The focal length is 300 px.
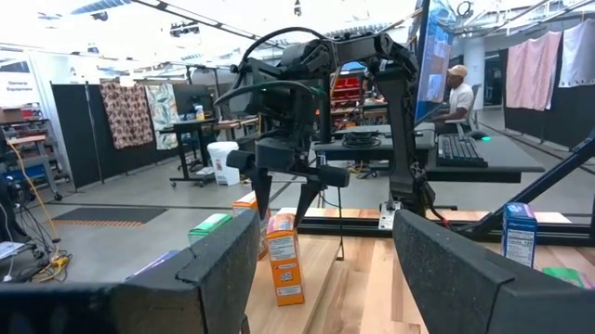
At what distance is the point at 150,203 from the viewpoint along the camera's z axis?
12.710 ft

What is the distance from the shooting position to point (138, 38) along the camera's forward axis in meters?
5.441

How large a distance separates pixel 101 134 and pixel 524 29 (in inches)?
278.18

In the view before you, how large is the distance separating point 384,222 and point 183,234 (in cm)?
259.1

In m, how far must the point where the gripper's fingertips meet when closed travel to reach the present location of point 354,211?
0.779

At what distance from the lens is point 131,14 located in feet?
17.159

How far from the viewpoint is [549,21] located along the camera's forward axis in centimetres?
452.7

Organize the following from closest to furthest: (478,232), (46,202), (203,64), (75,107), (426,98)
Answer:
(478,232) < (426,98) < (46,202) < (75,107) < (203,64)

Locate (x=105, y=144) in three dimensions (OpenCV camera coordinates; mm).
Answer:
(-3323, -437, 5101)

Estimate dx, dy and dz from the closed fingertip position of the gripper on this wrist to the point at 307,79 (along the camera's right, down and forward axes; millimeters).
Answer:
(0, -150, 326)

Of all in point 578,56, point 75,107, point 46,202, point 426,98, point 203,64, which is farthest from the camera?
point 203,64

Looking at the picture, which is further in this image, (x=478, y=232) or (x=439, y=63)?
(x=439, y=63)

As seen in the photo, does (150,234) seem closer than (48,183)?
Yes

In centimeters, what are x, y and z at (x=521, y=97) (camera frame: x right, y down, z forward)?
(373.1, -121.7, 503.3)

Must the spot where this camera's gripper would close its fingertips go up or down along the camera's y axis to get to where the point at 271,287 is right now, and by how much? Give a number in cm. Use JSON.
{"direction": "down", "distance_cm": 18.1}

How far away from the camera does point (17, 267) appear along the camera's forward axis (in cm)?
241.7

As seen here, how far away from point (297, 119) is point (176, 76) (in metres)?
5.953

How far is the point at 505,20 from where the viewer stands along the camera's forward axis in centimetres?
452.0

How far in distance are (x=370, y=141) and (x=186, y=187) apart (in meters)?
3.801

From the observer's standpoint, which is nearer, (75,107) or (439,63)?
(439,63)

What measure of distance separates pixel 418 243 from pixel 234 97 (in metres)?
0.365

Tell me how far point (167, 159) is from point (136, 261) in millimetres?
4184

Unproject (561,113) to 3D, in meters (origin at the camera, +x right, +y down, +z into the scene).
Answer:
(3.711, -0.797, 4.222)

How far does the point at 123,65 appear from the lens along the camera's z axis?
18.050 feet

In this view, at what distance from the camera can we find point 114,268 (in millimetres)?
2404

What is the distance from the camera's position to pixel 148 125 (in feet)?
18.758

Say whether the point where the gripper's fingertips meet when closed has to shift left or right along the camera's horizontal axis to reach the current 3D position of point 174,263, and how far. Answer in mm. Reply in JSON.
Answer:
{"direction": "left", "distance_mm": 38}
